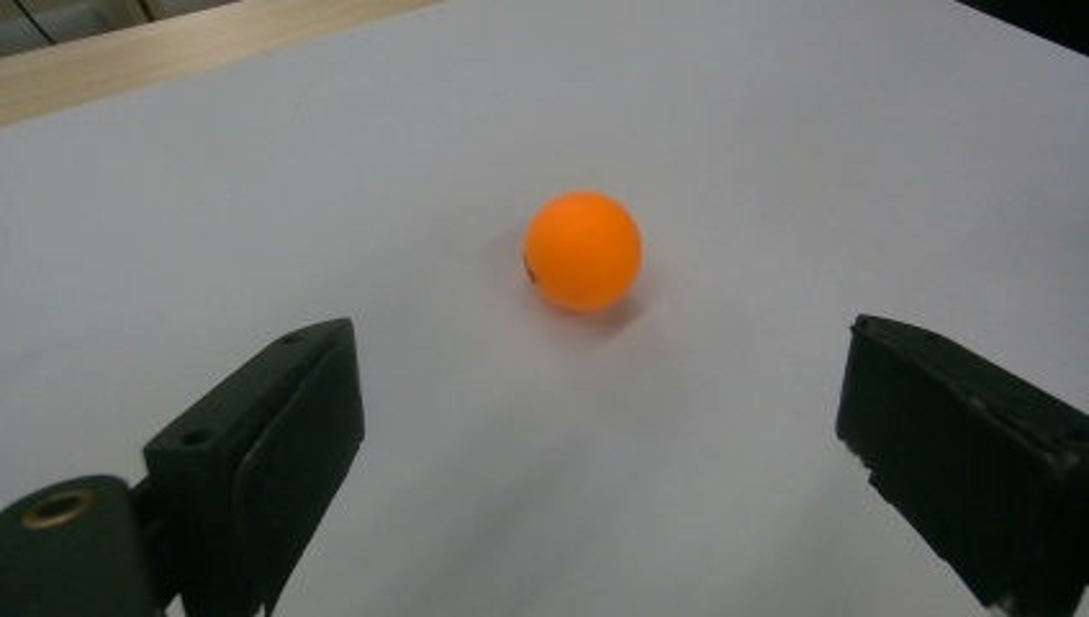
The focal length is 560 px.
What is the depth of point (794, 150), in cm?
26.6
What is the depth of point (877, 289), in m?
0.219
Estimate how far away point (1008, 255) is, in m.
0.235
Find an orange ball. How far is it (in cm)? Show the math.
Pixel: (584, 242)
Endpoints: (525, 251), (640, 251)
Size in pixels = 640 - 525 = 115 px
Actual size ≈ 3.8 cm
Distance from the camera = focal length * actual size / size in pixels = 560 * 3.8 / 115 = 18.5 cm
